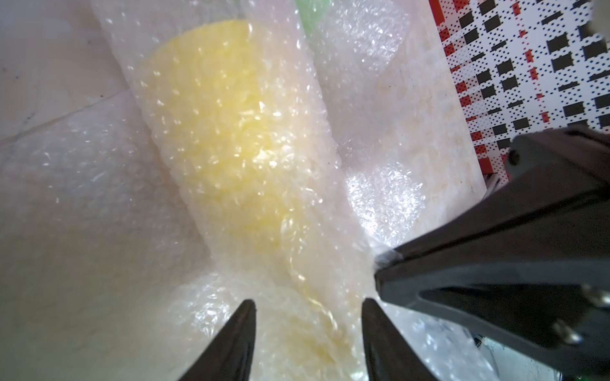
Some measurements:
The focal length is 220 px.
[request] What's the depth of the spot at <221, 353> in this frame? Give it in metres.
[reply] It's roughly 0.065 metres from the lens.
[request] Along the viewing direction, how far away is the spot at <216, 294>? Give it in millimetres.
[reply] 148 millimetres from the camera.
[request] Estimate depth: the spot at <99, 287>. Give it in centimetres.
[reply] Around 11.8 centimetres.
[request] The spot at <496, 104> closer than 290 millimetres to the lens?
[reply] Nope.
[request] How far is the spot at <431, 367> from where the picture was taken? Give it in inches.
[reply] 7.7 inches.
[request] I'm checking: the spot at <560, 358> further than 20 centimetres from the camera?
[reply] Nope.
